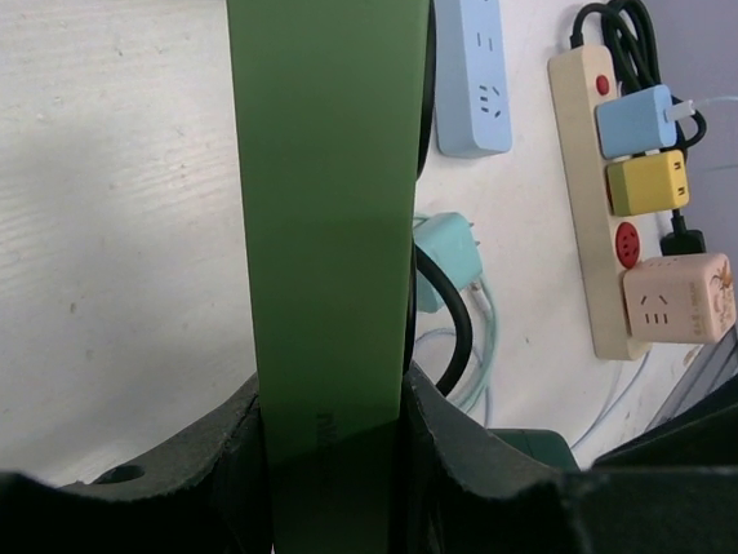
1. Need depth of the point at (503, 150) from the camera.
approx. 309mm
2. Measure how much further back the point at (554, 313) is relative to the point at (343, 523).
approx. 271mm
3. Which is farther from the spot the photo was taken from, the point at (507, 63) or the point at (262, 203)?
the point at (507, 63)
